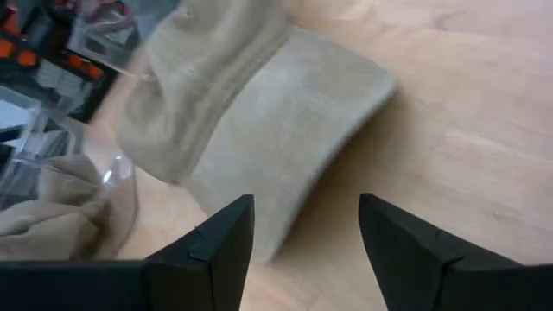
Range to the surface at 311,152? 5.3 in
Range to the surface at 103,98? 22.5 in
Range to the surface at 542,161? 3.9 in
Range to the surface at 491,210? 4.1 in
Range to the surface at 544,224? 3.6 in
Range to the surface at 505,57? 4.7 in
